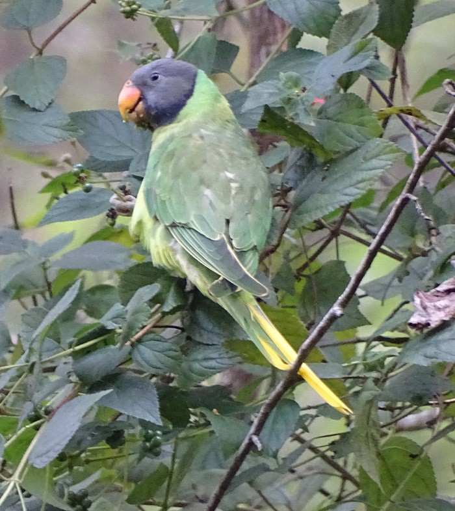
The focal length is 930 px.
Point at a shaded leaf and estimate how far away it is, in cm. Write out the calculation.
Location: (62, 428)
Edge pixels: (31, 464), (106, 390)
Apparent size = sqrt((106 - 31)^2 + (464 - 390)^2) = 105 px
Real size: about 6.9 cm
Distance from the camera = focal length * real size / apparent size = 930 * 6.9 / 105 = 61.1 cm
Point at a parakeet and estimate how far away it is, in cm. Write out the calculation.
Location: (207, 199)
Edge pixels: (152, 64), (344, 413)
Apparent size = sqrt((344 - 152)^2 + (413 - 64)^2) = 398 px
Real size: about 32.5 cm
Distance from the camera = focal length * real size / apparent size = 930 * 32.5 / 398 = 75.9 cm
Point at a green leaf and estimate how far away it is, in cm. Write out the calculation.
Location: (342, 180)
Edge pixels: (290, 220), (394, 145)
Apparent size = sqrt((394 - 290)^2 + (220 - 145)^2) = 128 px
Real size: about 9.2 cm
Distance from the camera = focal length * real size / apparent size = 930 * 9.2 / 128 = 66.8 cm
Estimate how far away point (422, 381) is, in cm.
66.5
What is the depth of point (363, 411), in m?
0.637
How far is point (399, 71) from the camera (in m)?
0.764
